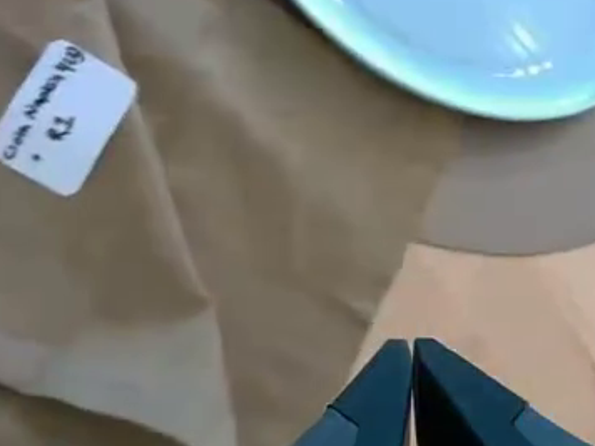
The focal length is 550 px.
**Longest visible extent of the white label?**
56 millimeters

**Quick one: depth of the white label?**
209 millimeters

